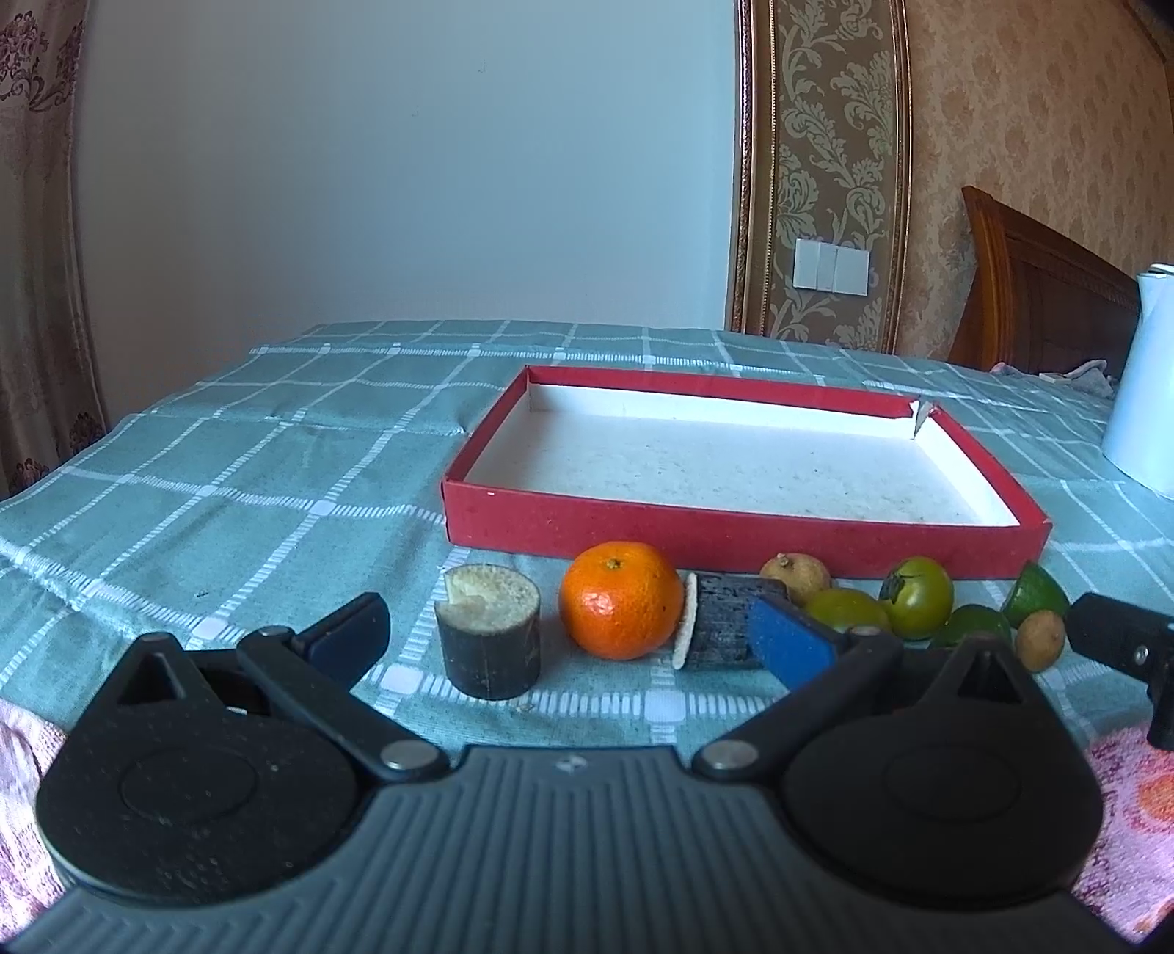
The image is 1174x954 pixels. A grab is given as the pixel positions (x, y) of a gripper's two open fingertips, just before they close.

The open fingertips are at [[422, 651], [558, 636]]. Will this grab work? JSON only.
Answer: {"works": true}

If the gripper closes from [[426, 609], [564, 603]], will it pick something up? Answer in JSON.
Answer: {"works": false, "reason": "blocked"}

